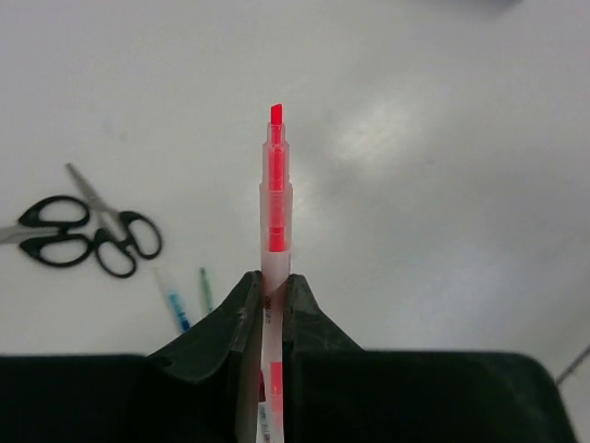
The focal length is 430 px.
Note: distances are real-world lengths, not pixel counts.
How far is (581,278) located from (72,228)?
517 mm

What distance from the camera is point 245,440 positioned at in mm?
93

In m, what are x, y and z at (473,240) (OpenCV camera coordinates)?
(0.184, 0.020, 0.437)

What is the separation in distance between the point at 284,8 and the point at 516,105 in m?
0.267

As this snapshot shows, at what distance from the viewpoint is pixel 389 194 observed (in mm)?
428

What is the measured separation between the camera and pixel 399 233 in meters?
0.426

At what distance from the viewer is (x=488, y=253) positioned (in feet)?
1.437

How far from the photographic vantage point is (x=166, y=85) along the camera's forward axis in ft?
1.327

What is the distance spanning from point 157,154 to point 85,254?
11.1 centimetres

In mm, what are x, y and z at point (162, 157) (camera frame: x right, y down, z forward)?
(-124, -59, 397)

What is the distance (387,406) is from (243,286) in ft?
0.333

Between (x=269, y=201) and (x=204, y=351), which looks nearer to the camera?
(x=204, y=351)

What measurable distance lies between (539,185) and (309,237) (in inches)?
10.15

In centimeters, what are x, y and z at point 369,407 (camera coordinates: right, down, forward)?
(0.6, 1.4, 3.2)

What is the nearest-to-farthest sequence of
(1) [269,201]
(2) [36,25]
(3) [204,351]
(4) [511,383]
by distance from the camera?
(4) [511,383], (3) [204,351], (1) [269,201], (2) [36,25]

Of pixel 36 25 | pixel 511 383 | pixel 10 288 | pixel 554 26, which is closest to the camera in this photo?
pixel 511 383

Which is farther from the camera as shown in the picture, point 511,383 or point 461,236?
point 461,236

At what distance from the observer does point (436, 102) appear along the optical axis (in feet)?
1.465

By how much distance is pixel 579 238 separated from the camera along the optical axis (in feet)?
1.496

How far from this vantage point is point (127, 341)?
14.75 inches

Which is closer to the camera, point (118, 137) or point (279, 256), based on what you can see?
point (279, 256)

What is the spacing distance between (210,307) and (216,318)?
30.0cm

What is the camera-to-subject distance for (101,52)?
0.398 metres
